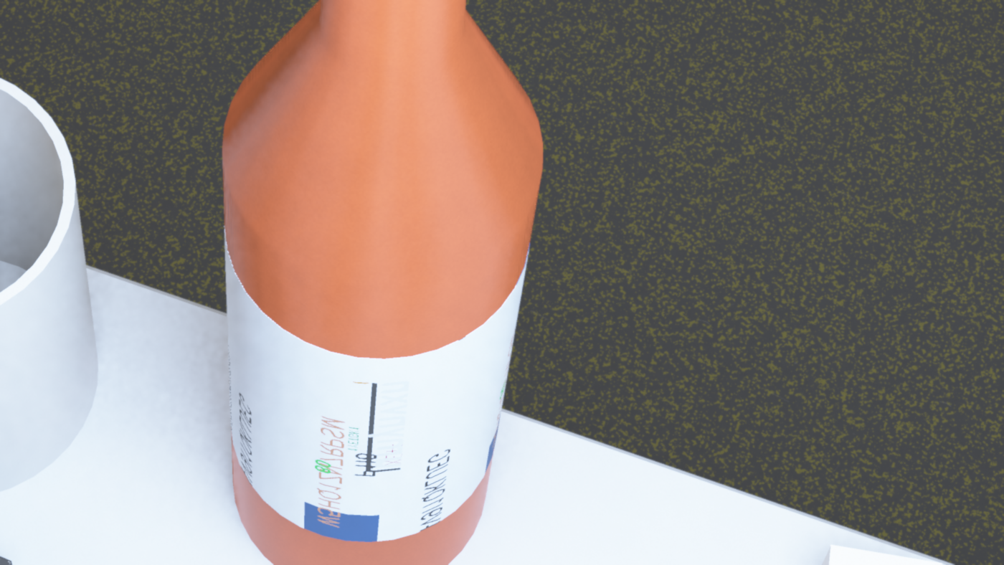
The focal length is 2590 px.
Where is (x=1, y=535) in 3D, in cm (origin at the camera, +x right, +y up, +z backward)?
(-14.6, -7.4, -75.7)

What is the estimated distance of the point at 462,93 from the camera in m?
0.57

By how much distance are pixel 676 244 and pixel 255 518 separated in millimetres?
996

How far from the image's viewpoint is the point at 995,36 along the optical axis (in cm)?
182.1

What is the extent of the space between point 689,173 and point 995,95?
9.00 inches

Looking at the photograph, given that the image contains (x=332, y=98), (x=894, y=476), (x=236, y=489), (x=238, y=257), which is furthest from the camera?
(x=894, y=476)

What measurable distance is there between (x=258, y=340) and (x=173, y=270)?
104.5 cm

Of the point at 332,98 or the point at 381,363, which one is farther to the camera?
the point at 381,363

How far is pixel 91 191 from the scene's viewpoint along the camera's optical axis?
1.70 meters

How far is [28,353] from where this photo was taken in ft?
2.32

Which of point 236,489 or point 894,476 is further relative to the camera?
point 894,476

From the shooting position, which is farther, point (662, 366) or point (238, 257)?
point (662, 366)

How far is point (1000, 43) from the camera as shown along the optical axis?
181.8 centimetres

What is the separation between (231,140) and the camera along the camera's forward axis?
60.5cm

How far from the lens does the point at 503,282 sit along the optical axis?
623 millimetres

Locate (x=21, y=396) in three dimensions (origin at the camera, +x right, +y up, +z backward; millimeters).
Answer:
(-134, -32, -722)

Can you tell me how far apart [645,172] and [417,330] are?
44.76 inches

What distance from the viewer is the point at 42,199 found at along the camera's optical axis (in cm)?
74.6

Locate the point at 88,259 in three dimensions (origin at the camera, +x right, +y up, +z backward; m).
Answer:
(-0.268, 0.015, -1.678)

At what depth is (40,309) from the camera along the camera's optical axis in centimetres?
69.4

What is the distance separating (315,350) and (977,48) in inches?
49.56

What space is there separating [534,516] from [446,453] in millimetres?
93

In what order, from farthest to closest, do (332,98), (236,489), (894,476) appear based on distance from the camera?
1. (894,476)
2. (236,489)
3. (332,98)
